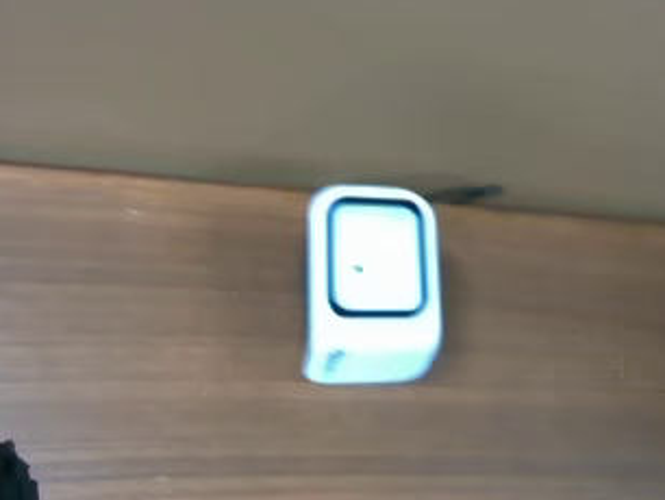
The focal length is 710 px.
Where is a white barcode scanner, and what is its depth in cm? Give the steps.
Location: (372, 229)
Endpoints: (373, 185), (373, 383)
Apparent size = 383 - 185 = 198 px
Real size ≈ 14.1 cm
Depth = focal length · real size / apparent size = 710 · 14.1 / 198 = 50.6 cm
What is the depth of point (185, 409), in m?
0.48
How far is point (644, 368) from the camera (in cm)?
58.4
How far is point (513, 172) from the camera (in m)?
0.62
